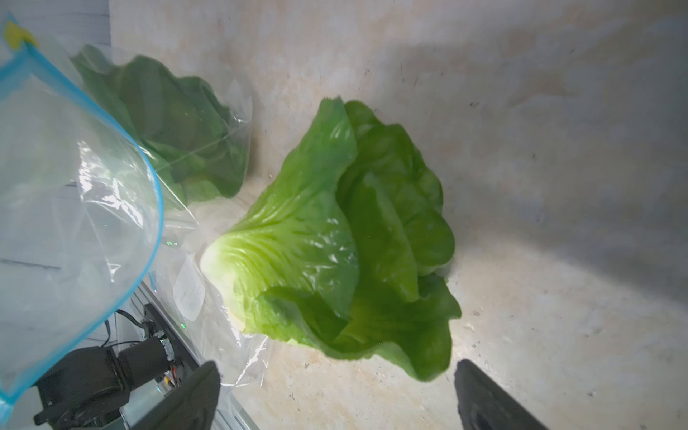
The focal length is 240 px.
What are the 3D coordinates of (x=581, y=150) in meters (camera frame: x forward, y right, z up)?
(0.112, 0.113, 0.033)

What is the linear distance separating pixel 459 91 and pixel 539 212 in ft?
0.242

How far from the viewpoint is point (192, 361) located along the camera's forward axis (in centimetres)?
38.5

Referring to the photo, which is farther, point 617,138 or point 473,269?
point 473,269

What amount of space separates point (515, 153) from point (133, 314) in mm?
644

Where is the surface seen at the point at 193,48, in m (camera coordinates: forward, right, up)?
(0.270, -0.163, 0.187)

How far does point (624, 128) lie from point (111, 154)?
0.873ft

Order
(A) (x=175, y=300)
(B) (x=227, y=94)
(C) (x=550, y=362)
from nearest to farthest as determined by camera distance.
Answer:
(C) (x=550, y=362) → (B) (x=227, y=94) → (A) (x=175, y=300)

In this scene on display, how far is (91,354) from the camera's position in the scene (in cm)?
34.7

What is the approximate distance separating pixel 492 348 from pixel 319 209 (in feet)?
0.454

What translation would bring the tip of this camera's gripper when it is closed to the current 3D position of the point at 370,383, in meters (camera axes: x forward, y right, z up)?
(0.106, 0.026, -0.071)

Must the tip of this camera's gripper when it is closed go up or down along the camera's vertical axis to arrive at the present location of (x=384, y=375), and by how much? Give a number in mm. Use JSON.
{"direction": "down", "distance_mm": 60}

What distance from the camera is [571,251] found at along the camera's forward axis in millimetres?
119

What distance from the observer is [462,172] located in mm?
140

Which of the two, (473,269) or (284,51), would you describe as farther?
(284,51)

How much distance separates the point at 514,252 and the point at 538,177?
0.125 feet

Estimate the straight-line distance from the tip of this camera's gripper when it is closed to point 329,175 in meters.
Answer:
0.069

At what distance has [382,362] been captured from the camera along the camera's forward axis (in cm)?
19.2

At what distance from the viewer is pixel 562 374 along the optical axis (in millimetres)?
128

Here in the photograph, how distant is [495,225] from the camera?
0.135 meters

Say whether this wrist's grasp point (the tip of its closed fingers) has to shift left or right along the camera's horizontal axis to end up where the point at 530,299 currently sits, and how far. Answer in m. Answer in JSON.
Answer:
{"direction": "right", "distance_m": 0.104}

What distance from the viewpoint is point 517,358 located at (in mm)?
139

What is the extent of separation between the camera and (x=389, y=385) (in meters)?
0.192

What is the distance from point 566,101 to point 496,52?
0.040 metres

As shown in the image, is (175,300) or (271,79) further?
(175,300)

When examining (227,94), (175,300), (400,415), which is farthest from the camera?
(175,300)

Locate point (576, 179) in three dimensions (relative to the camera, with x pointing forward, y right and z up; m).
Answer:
(0.114, 0.113, 0.021)
